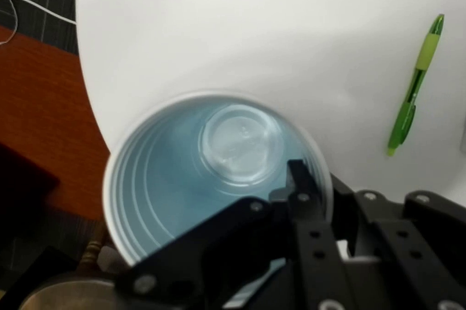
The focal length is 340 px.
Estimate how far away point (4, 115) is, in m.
1.178
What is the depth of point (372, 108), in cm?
33.8
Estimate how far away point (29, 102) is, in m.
1.153
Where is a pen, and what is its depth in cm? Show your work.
Pixel: (404, 120)
Opposite edges: (391, 155), (441, 14)
Span in the image = √((441 - 391)² + (155 - 14)²) = 150 px
True span ≈ 13.9 cm
Distance from the camera = focal length · true span / span in the image = 340 · 13.9 / 150 = 31.5 cm
